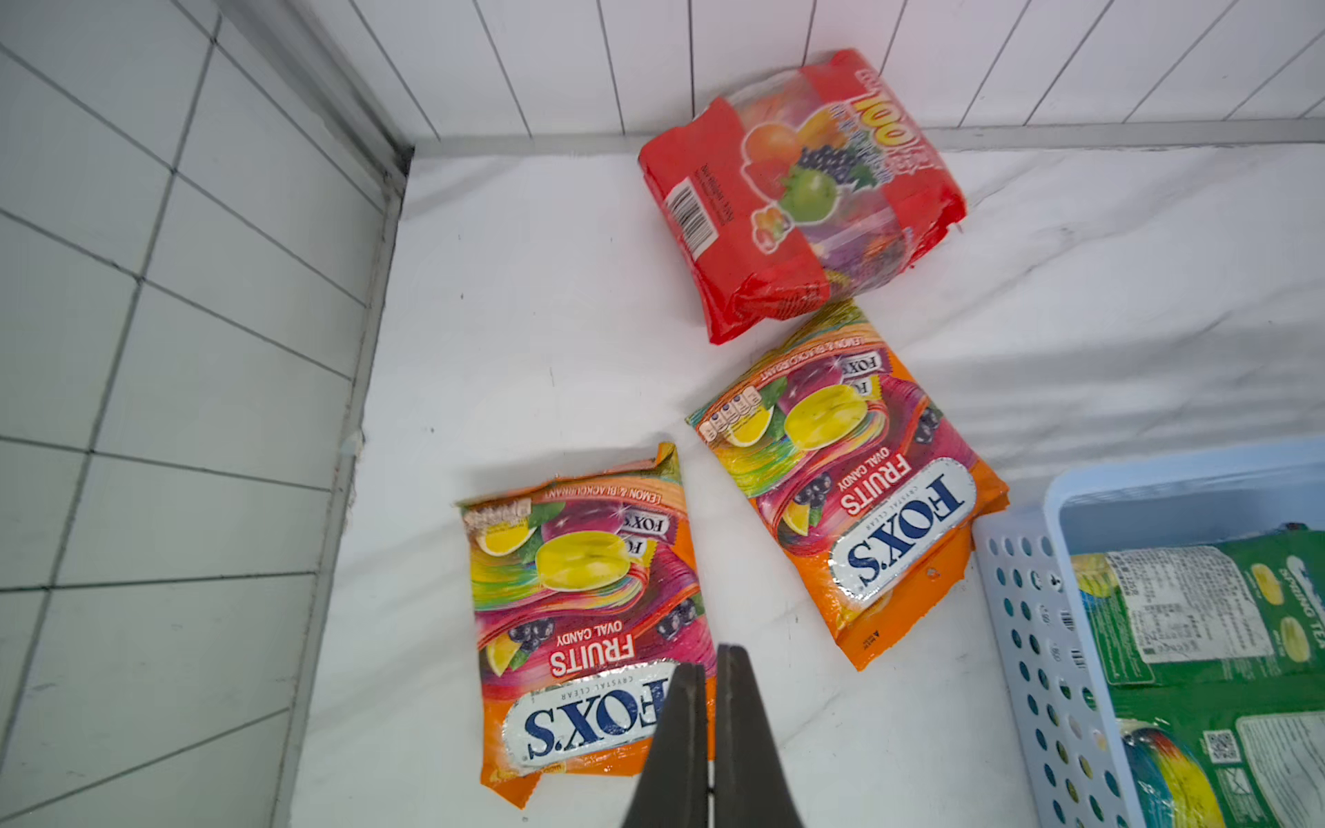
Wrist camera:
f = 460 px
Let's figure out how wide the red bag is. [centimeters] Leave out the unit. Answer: 15
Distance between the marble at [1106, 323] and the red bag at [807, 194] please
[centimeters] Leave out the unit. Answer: 22
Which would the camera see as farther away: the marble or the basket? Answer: marble
